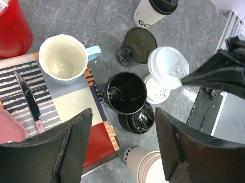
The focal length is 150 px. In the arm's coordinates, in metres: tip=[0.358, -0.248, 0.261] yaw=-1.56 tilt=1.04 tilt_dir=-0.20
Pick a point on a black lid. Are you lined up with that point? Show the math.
Black lid: at (138, 118)
Spot straight below the gripper: (90, 110)
Gap right in the picture ≈ 0.110 m
Gap up in the picture ≈ -0.018 m
Picture right, in the arm's axes = (cos(yaw), sin(yaw)) = (cos(-1.56), sin(-1.56)) = (0.011, -1.000)
Picture up, in the arm's axes = (-sin(yaw), cos(yaw)) = (1.000, 0.011)
Move = gap right * picture right + gap up * picture up = 0.110 * (0.011, -1.000) + (-0.018) * (1.000, 0.011) = (-0.017, -0.110) m
Target = tip + move = (0.358, -0.248) + (-0.017, -0.110) = (0.341, -0.358) m
Distance to move = sqrt((-0.017)^2 + (-0.110)^2) = 0.111 m
Lined up (within 0.02 m)? 0.111 >= 0.02, so no
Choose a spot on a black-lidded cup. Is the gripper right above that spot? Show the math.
Black-lidded cup: at (153, 11)
Spot straight below the gripper: (90, 110)
Gap right in the picture ≈ 0.136 m
Gap up in the picture ≈ 0.247 m
Picture right, in the arm's axes = (cos(yaw), sin(yaw)) = (cos(-1.56), sin(-1.56)) = (0.011, -1.000)
Picture up, in the arm's axes = (-sin(yaw), cos(yaw)) = (1.000, 0.011)
Move = gap right * picture right + gap up * picture up = 0.136 * (0.011, -1.000) + 0.247 * (1.000, 0.011) = (0.248, -0.133) m
Target = tip + move = (0.358, -0.248) + (0.248, -0.133) = (0.606, -0.381) m
Distance to move = sqrt(0.248^2 + (-0.133)^2) = 0.281 m
Lined up (within 0.02 m)? 0.281 >= 0.02, so no
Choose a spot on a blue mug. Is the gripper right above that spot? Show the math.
Blue mug: at (63, 58)
Spot straight below the gripper: (90, 110)
Gap right in the picture ≈ -0.068 m
Gap up in the picture ≈ 0.116 m
Picture right, in the arm's axes = (cos(yaw), sin(yaw)) = (cos(-1.56), sin(-1.56)) = (0.011, -1.000)
Picture up, in the arm's axes = (-sin(yaw), cos(yaw)) = (1.000, 0.011)
Move = gap right * picture right + gap up * picture up = -0.068 * (0.011, -1.000) + 0.116 * (1.000, 0.011) = (0.115, 0.069) m
Target = tip + move = (0.358, -0.248) + (0.115, 0.069) = (0.473, -0.179) m
Distance to move = sqrt(0.115^2 + 0.069^2) = 0.134 m
Lined up (within 0.02 m)? 0.134 >= 0.02, so no
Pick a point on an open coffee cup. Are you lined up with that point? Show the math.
Open coffee cup: at (135, 46)
Spot straight below the gripper: (90, 110)
Gap right in the picture ≈ 0.116 m
Gap up in the picture ≈ 0.179 m
Picture right, in the arm's axes = (cos(yaw), sin(yaw)) = (cos(-1.56), sin(-1.56)) = (0.011, -1.000)
Picture up, in the arm's axes = (-sin(yaw), cos(yaw)) = (1.000, 0.011)
Move = gap right * picture right + gap up * picture up = 0.116 * (0.011, -1.000) + 0.179 * (1.000, 0.011) = (0.180, -0.114) m
Target = tip + move = (0.358, -0.248) + (0.180, -0.114) = (0.538, -0.362) m
Distance to move = sqrt(0.180^2 + (-0.114)^2) = 0.213 m
Lined up (within 0.02 m)? 0.213 >= 0.02, so no
